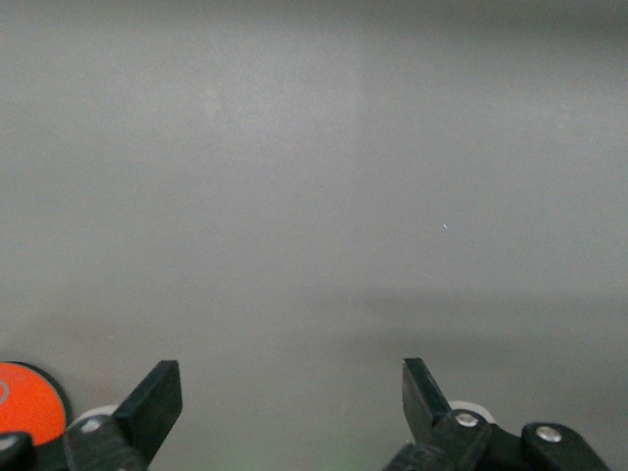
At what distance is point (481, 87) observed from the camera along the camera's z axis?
53.4 cm

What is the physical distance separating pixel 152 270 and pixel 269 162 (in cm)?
24.8

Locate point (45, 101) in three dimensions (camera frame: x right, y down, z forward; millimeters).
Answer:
(-404, -206, 560)

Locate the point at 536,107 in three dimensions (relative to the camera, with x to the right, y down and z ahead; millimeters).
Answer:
(311, -188, 535)

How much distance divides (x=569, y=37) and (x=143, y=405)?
0.659 metres

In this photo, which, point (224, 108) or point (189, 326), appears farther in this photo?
point (189, 326)

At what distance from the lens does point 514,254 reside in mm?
565

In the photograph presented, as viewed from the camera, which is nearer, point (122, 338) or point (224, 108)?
point (224, 108)

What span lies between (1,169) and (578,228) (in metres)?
0.873

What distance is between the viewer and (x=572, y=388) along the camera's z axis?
58.9cm

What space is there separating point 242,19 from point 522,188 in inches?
18.50

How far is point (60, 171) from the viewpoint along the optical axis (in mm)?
575

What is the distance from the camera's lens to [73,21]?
543 mm

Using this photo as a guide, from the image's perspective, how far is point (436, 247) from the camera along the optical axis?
1.864 feet

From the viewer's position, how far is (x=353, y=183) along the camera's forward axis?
56.0 centimetres

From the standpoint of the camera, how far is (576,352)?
58.1 cm

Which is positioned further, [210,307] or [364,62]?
[210,307]

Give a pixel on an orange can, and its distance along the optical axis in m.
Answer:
(28,400), 0.600 m
